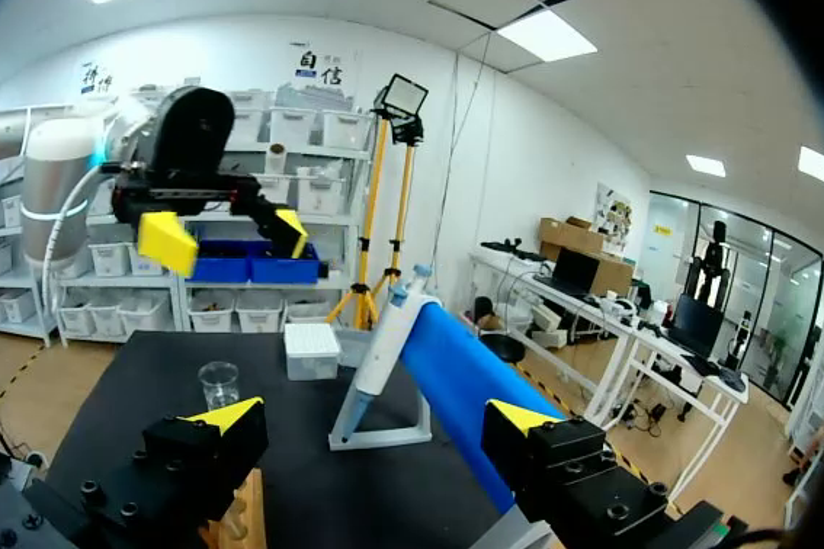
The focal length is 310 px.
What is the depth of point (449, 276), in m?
2.846
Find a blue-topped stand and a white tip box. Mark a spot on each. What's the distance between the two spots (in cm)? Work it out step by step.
Blue-topped stand: pixel (458, 385), depth: about 21.9 cm
White tip box: pixel (310, 349), depth: about 58.1 cm
Gap in the image plane: about 19.4 cm
Depth gap = 58.1 - 21.9 = 36.2 cm
Distance = sqrt(gap in the image plane^2 + depth gap^2) = sqrt(19.4^2 + 36.2^2) = 41.1 cm
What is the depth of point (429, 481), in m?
0.380
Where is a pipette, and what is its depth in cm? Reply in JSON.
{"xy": [378, 352], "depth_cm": 30.3}
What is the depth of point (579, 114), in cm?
264.3
